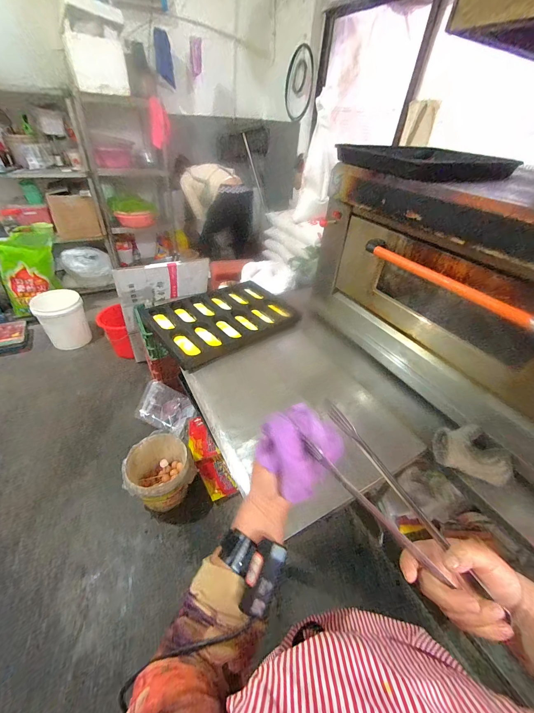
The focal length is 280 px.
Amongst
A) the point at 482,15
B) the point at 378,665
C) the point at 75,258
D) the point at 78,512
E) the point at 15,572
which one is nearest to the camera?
the point at 378,665

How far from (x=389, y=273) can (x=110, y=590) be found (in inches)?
62.39

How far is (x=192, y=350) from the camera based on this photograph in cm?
104.0

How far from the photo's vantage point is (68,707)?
2.863ft

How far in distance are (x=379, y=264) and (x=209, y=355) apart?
0.721 meters

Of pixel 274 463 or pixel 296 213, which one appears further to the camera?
pixel 296 213

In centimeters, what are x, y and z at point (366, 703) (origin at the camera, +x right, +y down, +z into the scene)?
(11.1, 38.7, 31.0)

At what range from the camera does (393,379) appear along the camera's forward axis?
1107 millimetres

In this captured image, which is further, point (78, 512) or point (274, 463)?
point (78, 512)

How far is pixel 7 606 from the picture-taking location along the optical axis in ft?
3.352

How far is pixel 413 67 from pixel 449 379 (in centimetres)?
207.3

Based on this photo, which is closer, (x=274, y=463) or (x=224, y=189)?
(x=274, y=463)

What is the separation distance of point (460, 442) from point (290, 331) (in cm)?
74.1

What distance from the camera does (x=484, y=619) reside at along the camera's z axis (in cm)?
27.1

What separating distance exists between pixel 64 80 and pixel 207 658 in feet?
9.678

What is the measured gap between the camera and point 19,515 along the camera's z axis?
120.1 centimetres

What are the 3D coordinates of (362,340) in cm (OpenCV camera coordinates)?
(40.3, -6.7, 116.9)

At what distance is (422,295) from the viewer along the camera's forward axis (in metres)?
0.939

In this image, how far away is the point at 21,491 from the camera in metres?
1.331

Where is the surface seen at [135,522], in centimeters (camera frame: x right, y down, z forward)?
(-56.8, 71.8, 120.3)

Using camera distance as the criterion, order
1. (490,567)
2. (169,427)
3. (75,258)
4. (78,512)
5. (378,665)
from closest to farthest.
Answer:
1. (490,567)
2. (378,665)
3. (78,512)
4. (169,427)
5. (75,258)

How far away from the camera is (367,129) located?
194.0cm

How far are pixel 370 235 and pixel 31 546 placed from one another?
1.837 meters
